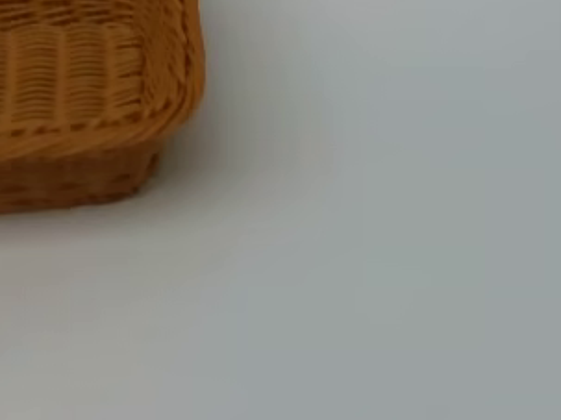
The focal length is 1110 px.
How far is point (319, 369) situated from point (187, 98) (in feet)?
0.435

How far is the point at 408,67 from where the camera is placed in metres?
0.616

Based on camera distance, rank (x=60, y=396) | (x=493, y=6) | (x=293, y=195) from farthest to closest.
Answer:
(x=493, y=6) > (x=293, y=195) > (x=60, y=396)

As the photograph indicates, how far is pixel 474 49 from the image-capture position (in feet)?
2.050

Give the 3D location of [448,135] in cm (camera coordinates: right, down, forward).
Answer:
(8.7, -3.8, 57.3)

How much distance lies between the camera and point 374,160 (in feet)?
1.848

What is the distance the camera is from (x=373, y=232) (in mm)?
526

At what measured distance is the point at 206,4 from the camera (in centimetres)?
66.9

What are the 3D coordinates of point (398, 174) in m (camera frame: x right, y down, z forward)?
(0.059, -0.018, 0.554)

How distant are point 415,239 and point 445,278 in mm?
28

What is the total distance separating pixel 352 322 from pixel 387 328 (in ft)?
0.052

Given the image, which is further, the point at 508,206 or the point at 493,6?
the point at 493,6

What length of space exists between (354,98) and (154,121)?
14.5 cm

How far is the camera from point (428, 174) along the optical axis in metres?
0.553

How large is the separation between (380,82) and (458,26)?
6.9 cm

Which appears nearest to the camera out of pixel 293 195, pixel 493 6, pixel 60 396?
pixel 60 396

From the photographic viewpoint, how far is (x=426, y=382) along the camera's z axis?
0.461 m

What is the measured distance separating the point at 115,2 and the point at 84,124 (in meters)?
0.162

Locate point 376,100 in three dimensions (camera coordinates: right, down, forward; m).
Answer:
(0.051, -0.058, 0.597)

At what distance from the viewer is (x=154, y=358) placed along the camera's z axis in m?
0.479

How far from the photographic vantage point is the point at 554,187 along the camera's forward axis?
54.0cm
